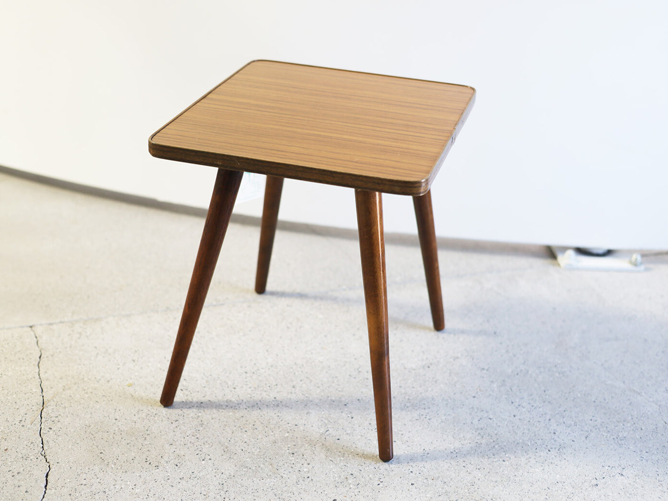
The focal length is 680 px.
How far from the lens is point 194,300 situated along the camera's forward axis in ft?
3.76

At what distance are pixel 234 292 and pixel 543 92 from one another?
0.88 meters

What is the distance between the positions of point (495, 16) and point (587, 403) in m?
0.88

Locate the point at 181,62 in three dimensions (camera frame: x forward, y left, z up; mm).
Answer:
(1759, 393, 487)

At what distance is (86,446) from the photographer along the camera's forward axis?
1160 millimetres

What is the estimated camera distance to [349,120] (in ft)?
3.59

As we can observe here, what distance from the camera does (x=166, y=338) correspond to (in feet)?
4.70

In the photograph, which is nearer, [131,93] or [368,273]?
[368,273]

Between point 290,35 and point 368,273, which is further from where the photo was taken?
point 290,35

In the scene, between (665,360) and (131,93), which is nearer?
(665,360)

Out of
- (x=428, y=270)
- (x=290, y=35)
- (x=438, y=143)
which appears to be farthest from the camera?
(x=290, y=35)

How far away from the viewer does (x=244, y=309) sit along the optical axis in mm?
1547

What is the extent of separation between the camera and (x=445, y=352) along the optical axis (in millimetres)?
1445

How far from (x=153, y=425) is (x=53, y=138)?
1075 millimetres

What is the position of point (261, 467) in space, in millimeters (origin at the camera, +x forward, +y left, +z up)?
(1139, 120, -363)

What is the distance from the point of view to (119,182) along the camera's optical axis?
193 cm

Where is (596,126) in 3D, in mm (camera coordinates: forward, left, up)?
(1658, -636, 300)

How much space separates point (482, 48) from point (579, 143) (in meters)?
0.34

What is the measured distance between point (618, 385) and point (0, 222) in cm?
158

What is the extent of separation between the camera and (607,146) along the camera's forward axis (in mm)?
1679

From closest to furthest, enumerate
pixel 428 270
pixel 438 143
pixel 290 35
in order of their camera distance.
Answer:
pixel 438 143 < pixel 428 270 < pixel 290 35

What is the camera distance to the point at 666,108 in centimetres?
163

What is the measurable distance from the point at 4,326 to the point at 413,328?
0.88 metres
